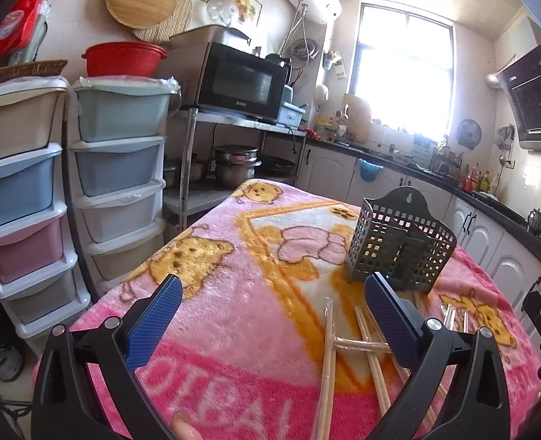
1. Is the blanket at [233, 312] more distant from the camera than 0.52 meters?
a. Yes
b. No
b. No
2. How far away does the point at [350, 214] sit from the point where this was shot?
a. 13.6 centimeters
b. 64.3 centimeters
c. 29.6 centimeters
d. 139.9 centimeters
b. 64.3 centimeters
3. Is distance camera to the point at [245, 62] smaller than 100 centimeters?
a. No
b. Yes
b. Yes
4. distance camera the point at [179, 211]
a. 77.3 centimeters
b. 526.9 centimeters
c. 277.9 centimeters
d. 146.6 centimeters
a. 77.3 centimeters
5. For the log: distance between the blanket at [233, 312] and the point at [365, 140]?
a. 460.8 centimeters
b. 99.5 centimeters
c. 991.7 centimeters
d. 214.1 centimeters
d. 214.1 centimeters
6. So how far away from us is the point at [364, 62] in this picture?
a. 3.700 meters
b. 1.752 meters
b. 1.752 meters
